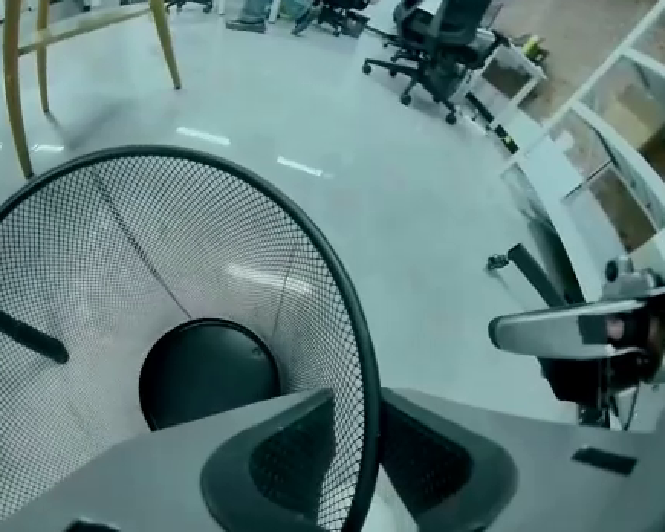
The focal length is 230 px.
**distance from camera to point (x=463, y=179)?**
Roughly 84.9 cm

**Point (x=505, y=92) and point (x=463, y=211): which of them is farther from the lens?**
Point (x=505, y=92)

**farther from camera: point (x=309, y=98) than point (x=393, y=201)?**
Yes

